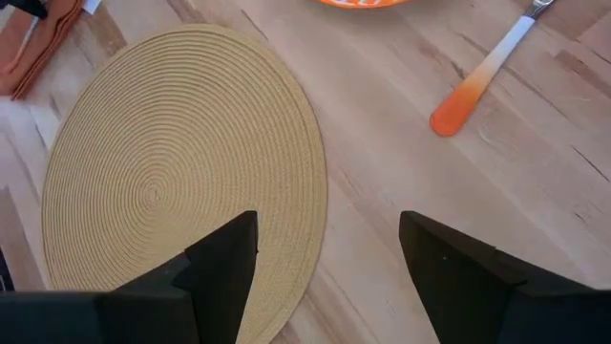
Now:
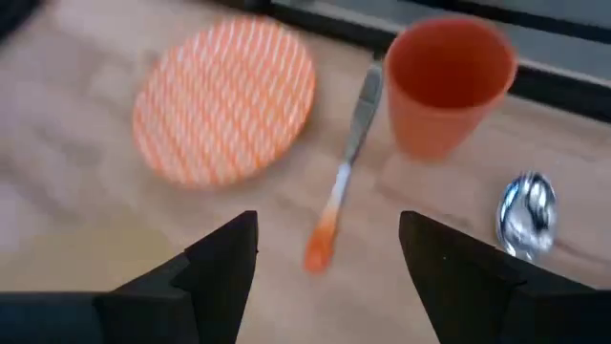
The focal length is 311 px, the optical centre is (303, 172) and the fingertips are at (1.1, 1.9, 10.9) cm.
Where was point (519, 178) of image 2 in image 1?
out of view
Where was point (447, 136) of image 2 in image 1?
out of view
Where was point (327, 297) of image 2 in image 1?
[445, 165]
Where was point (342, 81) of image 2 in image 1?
out of view
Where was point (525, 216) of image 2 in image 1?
out of view
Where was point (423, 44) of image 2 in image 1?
out of view
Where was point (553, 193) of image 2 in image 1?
out of view
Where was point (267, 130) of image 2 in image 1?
out of view
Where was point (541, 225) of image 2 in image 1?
out of view
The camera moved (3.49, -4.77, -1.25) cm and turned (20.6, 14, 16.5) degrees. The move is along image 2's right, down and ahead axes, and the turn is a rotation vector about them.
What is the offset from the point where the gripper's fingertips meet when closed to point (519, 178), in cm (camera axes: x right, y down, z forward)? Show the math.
In image 1: out of view, so can't triangulate
Depth by eye ~ 23.4 cm
Right of the camera ~ 16.5 cm
Down from the camera ~ 0.4 cm
From the fingertips = (right, down, depth) - fingertips = (16.5, 0.4, 23.4) - (1.1, 1.9, 10.9) = (15.4, -1.5, 12.5) cm
Between the fingers? no
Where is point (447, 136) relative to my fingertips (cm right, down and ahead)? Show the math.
In image 1: out of view, so can't triangulate
Depth by eye ~ 21.2 cm
Right of the camera = (x - centre x) * depth / focal length = (447 - 303) * 21.2 / 311 = 9.8 cm
Down from the camera = (y - centre y) * depth / focal length = (136 - 172) * 21.2 / 311 = -2.5 cm
From the fingertips = (right, down, depth) - fingertips = (9.8, -2.5, 21.2) - (1.1, 1.9, 10.9) = (8.7, -4.4, 10.3) cm
Between the fingers? no
